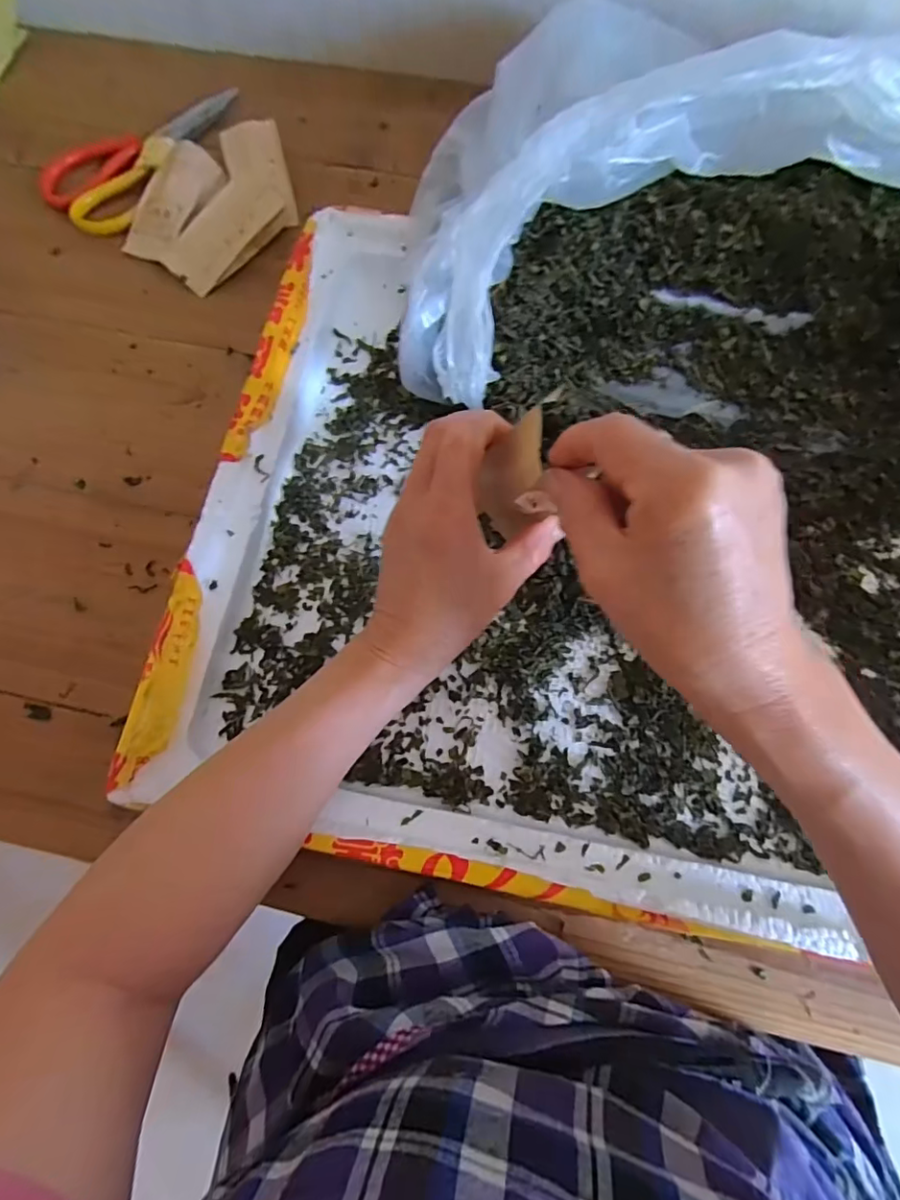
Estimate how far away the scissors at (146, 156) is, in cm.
50.8
